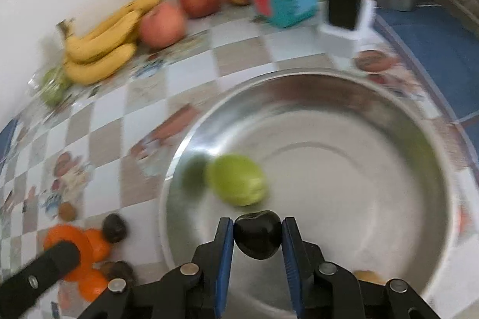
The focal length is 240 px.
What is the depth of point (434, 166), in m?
0.15
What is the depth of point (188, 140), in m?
0.20
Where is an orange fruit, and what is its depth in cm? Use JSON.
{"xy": [101, 248], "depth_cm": 18.6}
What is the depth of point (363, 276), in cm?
14.1
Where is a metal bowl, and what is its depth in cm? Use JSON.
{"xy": [351, 164], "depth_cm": 19.2}
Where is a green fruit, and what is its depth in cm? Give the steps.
Location: (237, 179)
Edges: (224, 155), (249, 204)
Span in the image = sqrt((249 - 224)^2 + (204 - 155)^2) = 55 px
True span: about 4.2 cm
Depth = focal length * true span / span in the image = 240 * 4.2 / 55 = 18.3 cm
